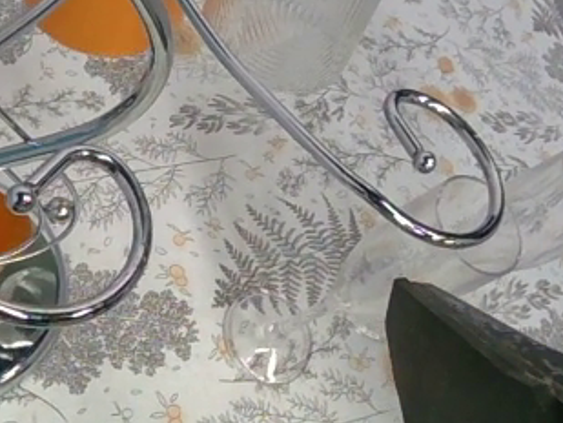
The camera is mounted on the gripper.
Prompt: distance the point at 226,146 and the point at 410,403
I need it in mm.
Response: Approximately 479mm.

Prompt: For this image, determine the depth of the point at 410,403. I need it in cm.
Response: Approximately 14cm.

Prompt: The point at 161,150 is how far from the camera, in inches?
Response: Approximately 23in.

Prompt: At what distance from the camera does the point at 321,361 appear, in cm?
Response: Approximately 57cm.

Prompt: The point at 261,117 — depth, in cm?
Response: Approximately 63cm.

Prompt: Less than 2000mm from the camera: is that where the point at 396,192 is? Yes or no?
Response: Yes.

